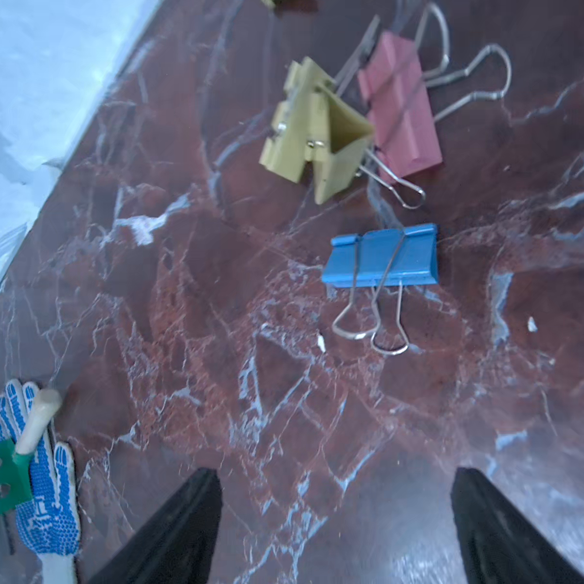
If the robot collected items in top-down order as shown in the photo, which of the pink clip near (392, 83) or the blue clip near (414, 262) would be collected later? the blue clip
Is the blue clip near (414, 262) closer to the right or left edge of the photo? right
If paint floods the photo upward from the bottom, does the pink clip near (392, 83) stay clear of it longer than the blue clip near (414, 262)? yes
